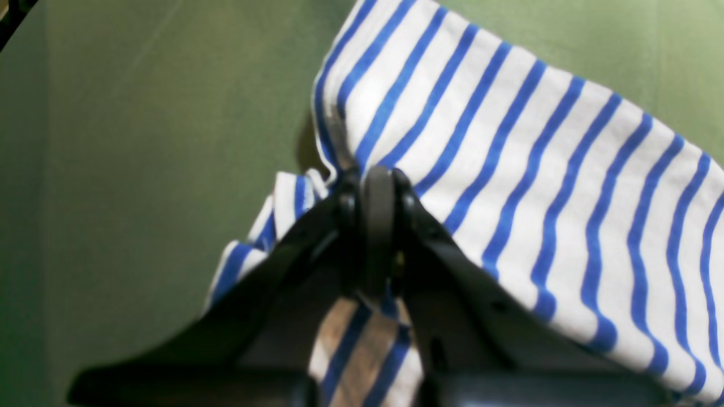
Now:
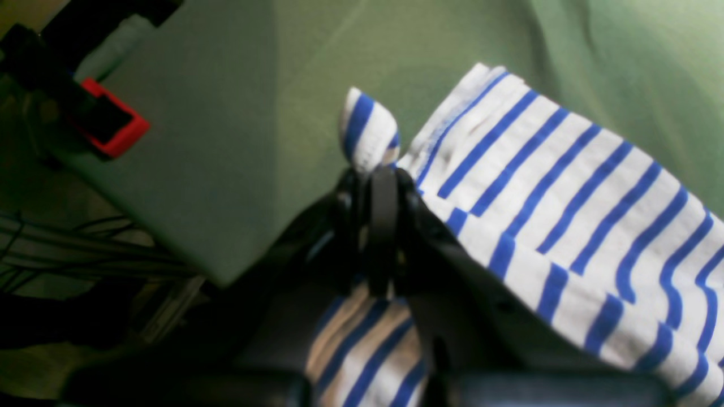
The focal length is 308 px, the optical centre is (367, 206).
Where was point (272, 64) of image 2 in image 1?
[43, 155]
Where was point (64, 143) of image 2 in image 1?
out of view
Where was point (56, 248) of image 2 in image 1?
out of view
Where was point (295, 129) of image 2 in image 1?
[72, 248]
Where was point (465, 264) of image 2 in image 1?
on the gripper
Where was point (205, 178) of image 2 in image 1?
out of view
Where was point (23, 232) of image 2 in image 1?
out of view
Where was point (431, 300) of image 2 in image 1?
on the gripper
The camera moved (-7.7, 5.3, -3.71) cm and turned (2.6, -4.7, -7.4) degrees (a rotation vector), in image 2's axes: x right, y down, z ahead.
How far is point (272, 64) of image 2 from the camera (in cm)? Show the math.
Match in image 1: (43, 155)
Lens distortion: too large to triangulate
Estimated depth ≈ 19.2 cm
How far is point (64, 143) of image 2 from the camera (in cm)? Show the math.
Match in image 1: out of view, so can't triangulate
Estimated depth ≈ 17.9 cm
